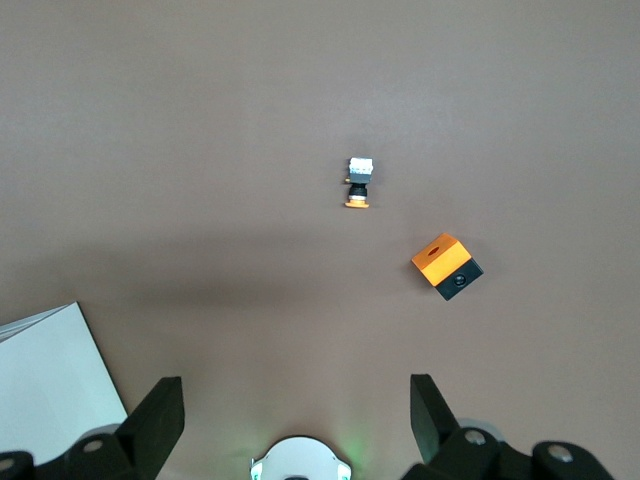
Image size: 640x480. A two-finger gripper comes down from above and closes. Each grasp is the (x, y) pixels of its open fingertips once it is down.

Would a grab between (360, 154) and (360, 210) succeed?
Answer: Yes

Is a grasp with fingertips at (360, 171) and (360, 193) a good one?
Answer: No

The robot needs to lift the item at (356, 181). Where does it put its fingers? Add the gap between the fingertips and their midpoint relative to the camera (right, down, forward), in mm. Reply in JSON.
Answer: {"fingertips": [[342, 181], [375, 183]], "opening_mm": 53, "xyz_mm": [58, -93, 612]}

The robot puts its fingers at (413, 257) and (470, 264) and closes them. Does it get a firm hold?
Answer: No

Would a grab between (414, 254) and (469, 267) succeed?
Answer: No

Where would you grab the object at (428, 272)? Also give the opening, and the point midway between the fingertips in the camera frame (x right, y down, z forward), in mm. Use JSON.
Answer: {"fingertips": [[423, 284], [470, 248]], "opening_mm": 90, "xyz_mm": [193, 39, 600]}

